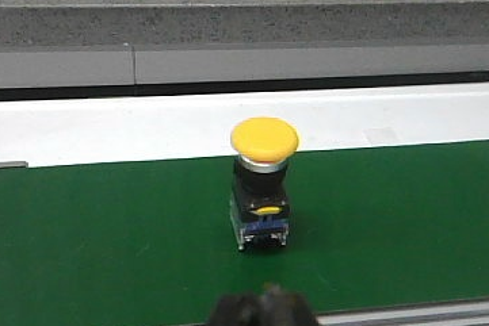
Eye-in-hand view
Edge to edge, how wide is the yellow button at <263, 140>? Reply in plain English. The physical width of the yellow button at <263, 140> comes out to 3.8 cm.
Estimate the distance from the camera to the green conveyor belt at <19, 254>. Reply in plain English. The green conveyor belt at <19, 254> sits 38.7 cm from the camera.
